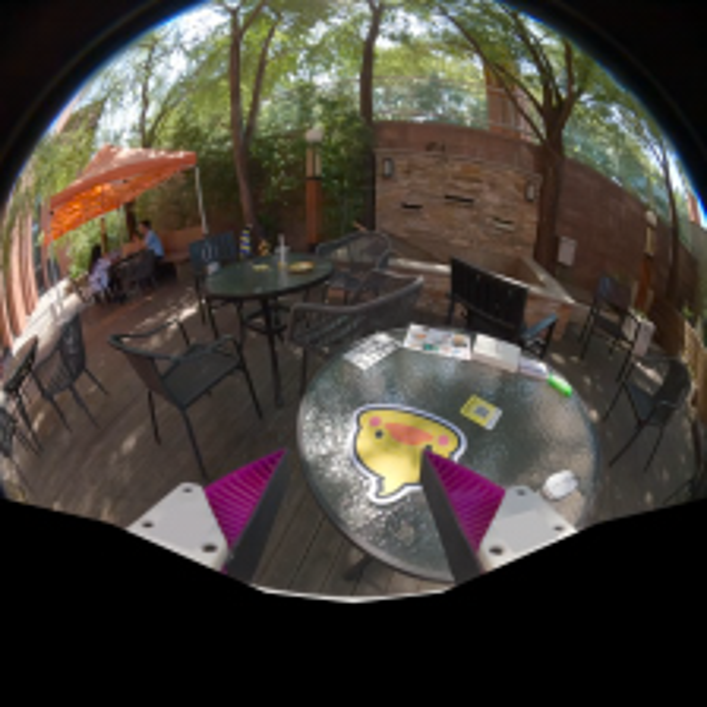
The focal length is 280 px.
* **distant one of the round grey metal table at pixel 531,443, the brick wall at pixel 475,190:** The brick wall
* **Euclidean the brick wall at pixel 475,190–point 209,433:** 4.4 meters
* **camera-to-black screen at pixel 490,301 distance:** 1.2 meters
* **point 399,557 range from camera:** 0.3 meters
